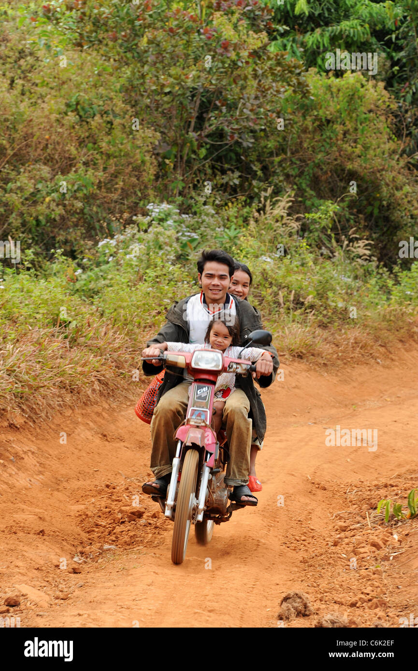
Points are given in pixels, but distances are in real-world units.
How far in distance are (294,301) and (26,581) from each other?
1486cm

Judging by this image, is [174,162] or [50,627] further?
[174,162]

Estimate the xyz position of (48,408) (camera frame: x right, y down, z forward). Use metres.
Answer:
(-1.53, 0.69, 12.87)

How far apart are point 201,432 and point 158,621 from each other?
6.06ft

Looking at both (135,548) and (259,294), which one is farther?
(259,294)

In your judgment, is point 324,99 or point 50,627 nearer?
point 50,627

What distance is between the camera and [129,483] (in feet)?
39.5

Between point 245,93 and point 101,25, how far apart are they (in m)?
2.79

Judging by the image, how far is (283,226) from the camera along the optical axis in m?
24.8

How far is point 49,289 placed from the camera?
619 inches

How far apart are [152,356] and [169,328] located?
0.97 meters

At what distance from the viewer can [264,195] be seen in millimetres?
25625

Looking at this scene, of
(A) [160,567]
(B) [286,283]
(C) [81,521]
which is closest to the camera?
(A) [160,567]

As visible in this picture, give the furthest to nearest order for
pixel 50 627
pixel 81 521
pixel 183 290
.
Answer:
pixel 183 290 → pixel 81 521 → pixel 50 627

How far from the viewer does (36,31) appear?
2411 centimetres

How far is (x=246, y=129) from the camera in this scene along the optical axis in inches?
976

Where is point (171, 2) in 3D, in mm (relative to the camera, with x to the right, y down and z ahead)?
(-632, -5597, 22687)

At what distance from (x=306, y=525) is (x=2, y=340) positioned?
156 inches

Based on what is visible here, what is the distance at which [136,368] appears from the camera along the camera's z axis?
15.9 meters

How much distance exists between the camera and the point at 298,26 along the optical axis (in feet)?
102

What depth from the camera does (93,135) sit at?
72.2 feet

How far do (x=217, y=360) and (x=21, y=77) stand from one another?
578 inches

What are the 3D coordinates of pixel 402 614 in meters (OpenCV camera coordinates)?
(0.99, 1.43, 6.90)
